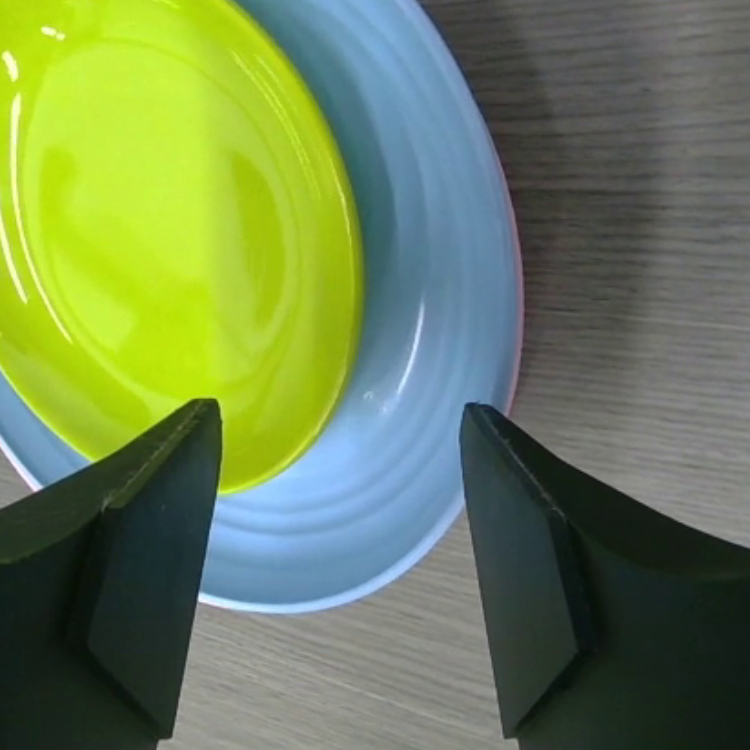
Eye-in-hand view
the way the lime green plate seen at (142, 195) has to move sideways to be horizontally centred in the shot: right.
The lime green plate seen at (142, 195) lies, in relation to the light blue plate seen at (314, 541), on the left side of it in the image.
In image terms, the vertical direction the light blue plate seen at (314, 541) must move to reach the lime green plate seen at (142, 195) is up.
